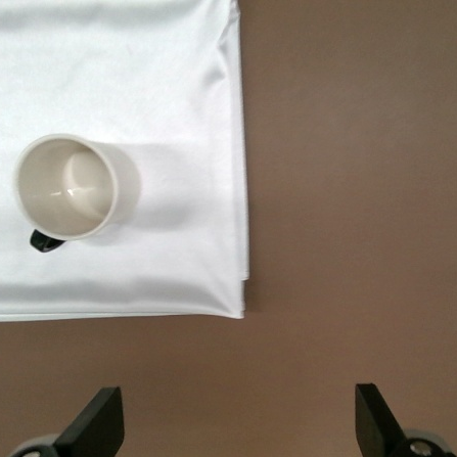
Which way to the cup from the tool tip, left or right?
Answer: left
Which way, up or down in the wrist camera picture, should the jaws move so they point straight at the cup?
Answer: up
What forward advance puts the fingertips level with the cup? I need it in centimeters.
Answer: around 28.4 cm
